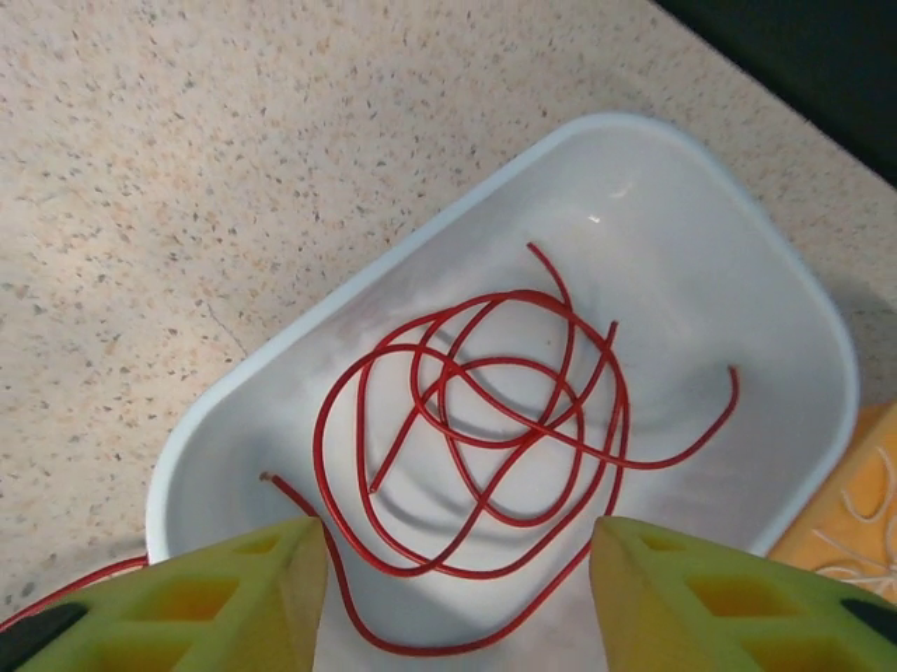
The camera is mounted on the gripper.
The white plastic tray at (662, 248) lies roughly 0.221 metres from the fingertips.
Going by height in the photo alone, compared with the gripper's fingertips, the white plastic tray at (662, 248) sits higher.
